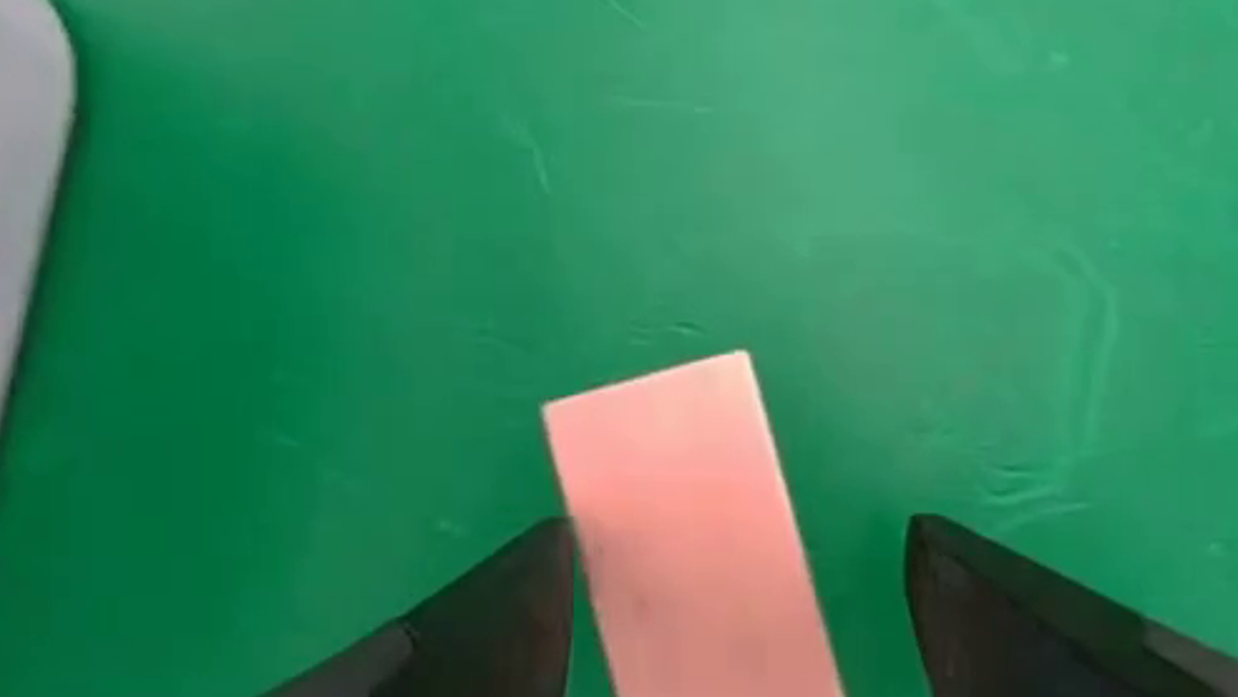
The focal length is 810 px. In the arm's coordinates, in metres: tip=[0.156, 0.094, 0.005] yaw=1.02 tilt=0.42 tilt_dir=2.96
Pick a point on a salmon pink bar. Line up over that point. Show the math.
Salmon pink bar: at (703, 592)
Spot straight below the gripper: (734, 545)
Gap right in the image ≈ -0.004 m
Gap up in the image ≈ -0.006 m
Image right, in the arm's axes = (cos(yaw), sin(yaw)) = (cos(1.02), sin(1.02)) = (0.523, 0.852)
Image up, in the arm's axes = (-sin(yaw), cos(yaw)) = (-0.852, 0.523)
Move = gap right · image right + gap up · image up = -0.004 · (0.523, 0.852) + (-0.006) · (-0.852, 0.523) = (0.003, -0.007) m
Goal = tip + move = (0.156, 0.094) + (0.003, -0.007) = (0.159, 0.087) m
Length of the move = √(0.003² + (-0.007)²) = 0.008 m
Already lined up (within 0.02 m)? 0.008 < 0.02, so yes
